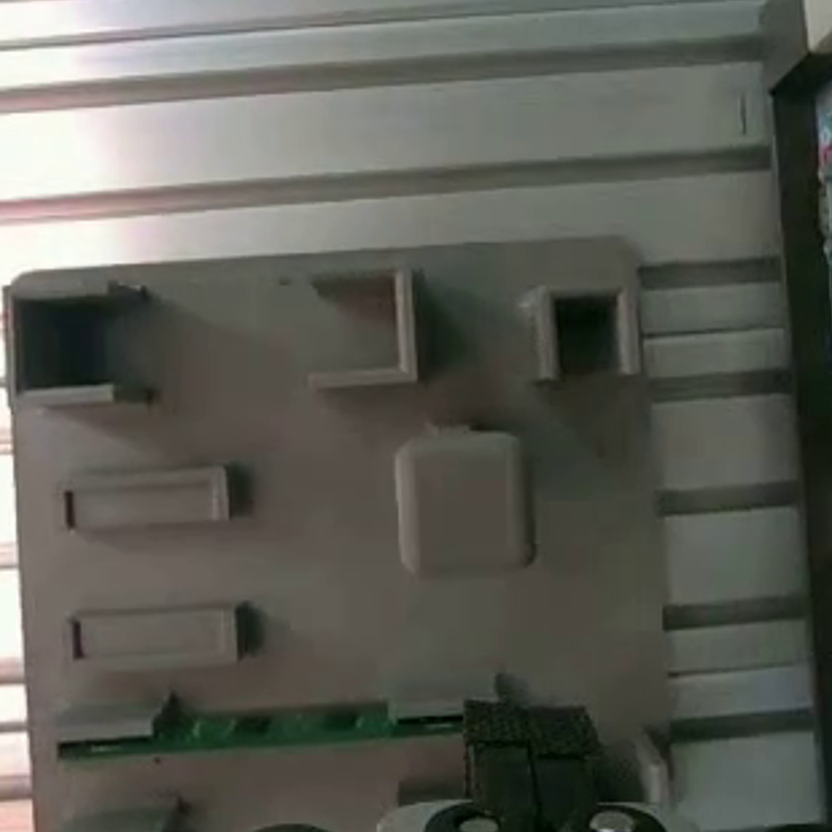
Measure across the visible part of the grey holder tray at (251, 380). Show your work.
Physical size ≈ 21.9 cm
Opposite edges: (22, 577), (667, 540)
Apparent size = √((667 - 22)² + (577 - 540)²) = 646 px
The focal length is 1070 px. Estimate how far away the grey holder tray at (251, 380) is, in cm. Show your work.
Depth = focal length · physical size / apparent size = 1070 · 21.9 / 646 = 36.3 cm
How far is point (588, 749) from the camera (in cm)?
14.3
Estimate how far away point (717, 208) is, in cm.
37.6
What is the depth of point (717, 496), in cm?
37.4
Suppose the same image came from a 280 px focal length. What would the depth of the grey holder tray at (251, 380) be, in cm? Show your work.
Depth = focal length · physical size / apparent size = 280 · 21.9 / 646 = 9.5 cm
